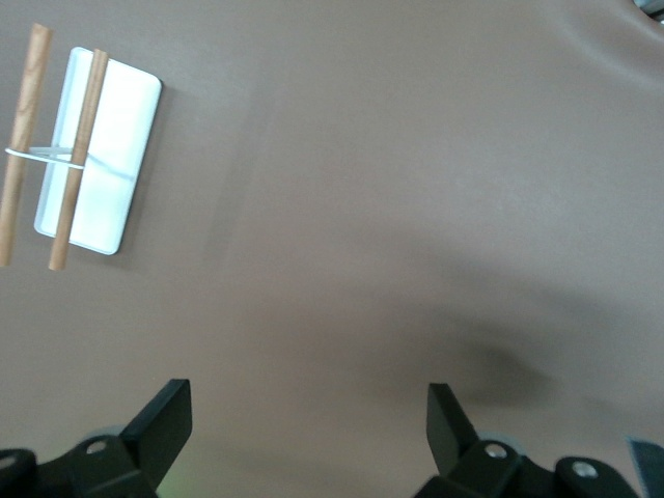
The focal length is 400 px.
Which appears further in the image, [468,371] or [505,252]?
[468,371]

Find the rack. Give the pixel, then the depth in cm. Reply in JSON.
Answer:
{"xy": [83, 157], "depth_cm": 41.9}

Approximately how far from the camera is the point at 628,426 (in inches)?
25.79

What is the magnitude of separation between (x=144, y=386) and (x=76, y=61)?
44.3cm

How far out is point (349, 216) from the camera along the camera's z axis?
1.809 feet

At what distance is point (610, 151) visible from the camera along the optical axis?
1.811 feet

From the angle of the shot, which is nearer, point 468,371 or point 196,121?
point 196,121

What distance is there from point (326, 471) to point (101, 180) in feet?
1.78

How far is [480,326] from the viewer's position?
1.967ft

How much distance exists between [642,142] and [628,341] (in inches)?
11.84

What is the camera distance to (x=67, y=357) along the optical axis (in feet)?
1.88

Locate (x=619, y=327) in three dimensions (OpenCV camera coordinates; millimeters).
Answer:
(438, 114, 613)

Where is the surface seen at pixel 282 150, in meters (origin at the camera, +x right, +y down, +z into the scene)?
(-0.069, -0.134, 0.527)

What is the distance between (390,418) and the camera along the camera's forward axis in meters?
0.62

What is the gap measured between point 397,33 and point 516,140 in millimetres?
211

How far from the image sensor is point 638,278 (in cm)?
59.7

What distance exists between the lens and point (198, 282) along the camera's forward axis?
560mm

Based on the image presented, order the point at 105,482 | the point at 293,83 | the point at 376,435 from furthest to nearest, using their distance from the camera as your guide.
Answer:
the point at 376,435 → the point at 293,83 → the point at 105,482
